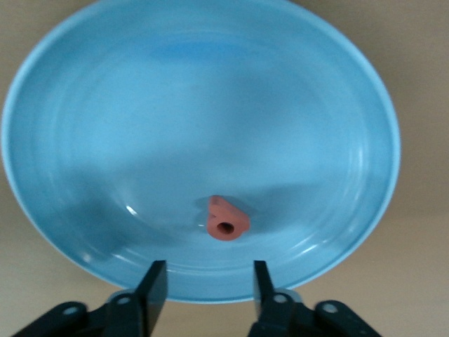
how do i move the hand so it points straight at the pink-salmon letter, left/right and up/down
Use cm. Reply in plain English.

Shift it 1.1 centimeters to the right and 3.2 centimeters up.

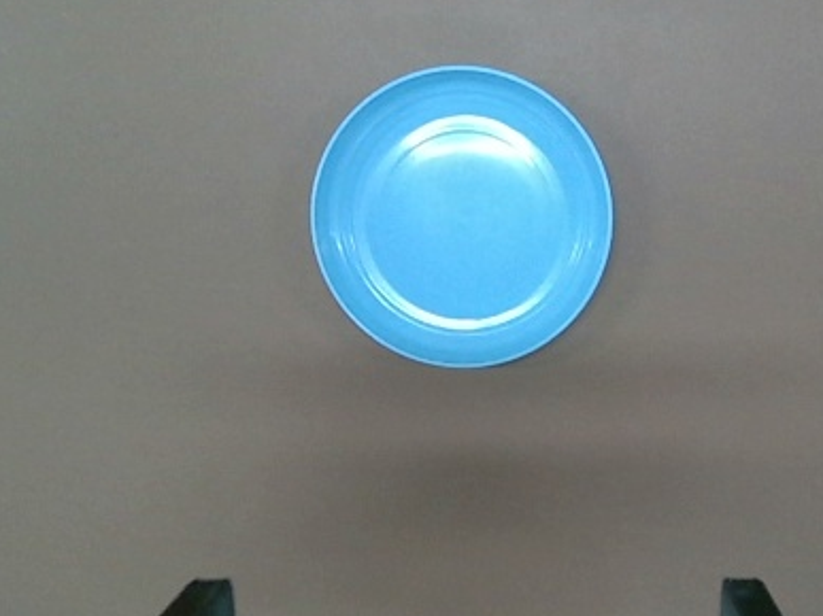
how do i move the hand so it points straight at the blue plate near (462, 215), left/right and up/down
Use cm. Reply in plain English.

Shift it 3.7 centimeters to the left and 7.5 centimeters up.

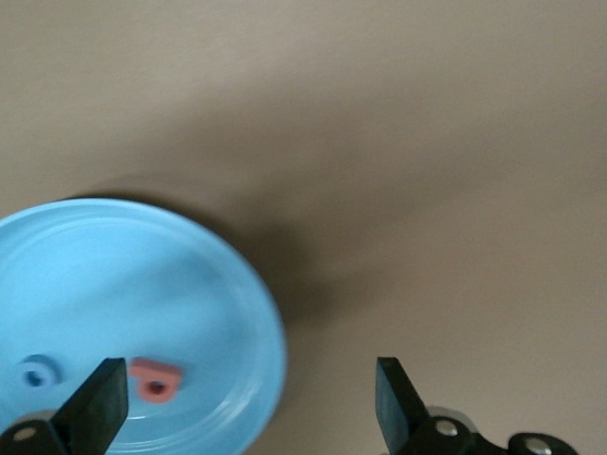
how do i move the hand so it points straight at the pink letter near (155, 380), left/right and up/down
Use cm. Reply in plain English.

Shift it 6.7 centimeters to the left and 5.2 centimeters down.

